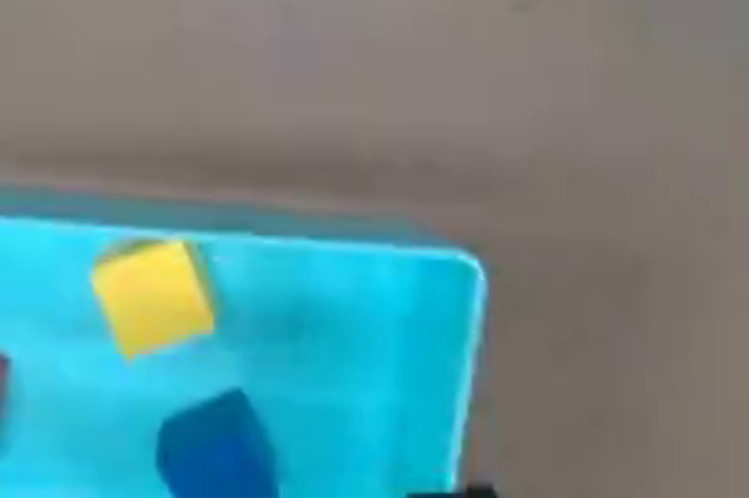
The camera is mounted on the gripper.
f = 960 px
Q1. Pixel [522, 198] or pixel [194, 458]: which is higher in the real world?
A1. pixel [194, 458]

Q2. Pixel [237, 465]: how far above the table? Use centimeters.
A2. 5.4

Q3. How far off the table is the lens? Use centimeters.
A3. 50.2

